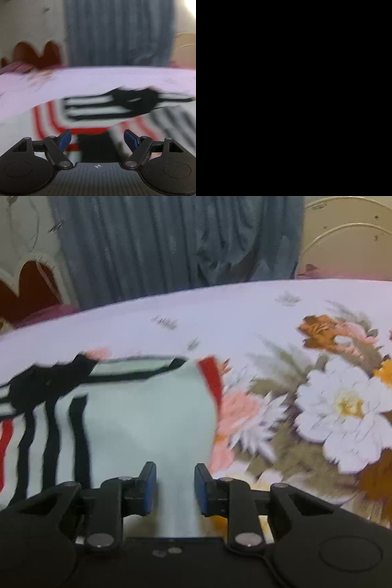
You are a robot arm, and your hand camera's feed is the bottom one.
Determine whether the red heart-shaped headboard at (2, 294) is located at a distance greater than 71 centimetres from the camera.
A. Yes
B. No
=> A
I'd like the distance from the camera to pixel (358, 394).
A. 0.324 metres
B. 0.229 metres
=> B
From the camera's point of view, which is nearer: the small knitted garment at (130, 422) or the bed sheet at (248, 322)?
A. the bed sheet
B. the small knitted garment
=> B
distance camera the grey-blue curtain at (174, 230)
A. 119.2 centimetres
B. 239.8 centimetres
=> A
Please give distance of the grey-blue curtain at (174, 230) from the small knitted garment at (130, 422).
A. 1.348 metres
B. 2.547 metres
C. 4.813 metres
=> A
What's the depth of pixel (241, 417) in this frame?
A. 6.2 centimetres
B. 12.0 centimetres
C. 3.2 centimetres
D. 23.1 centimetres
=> D
